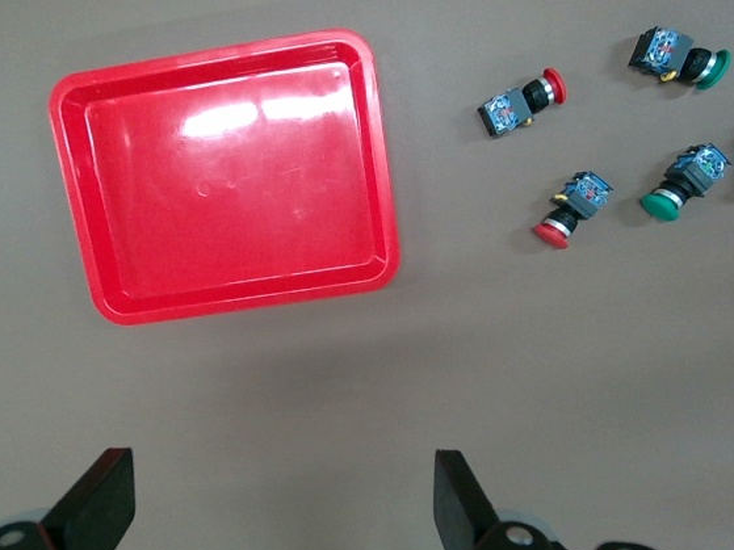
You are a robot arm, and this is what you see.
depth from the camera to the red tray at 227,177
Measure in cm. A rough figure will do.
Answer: About 54 centimeters
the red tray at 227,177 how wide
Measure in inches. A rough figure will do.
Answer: About 13 inches
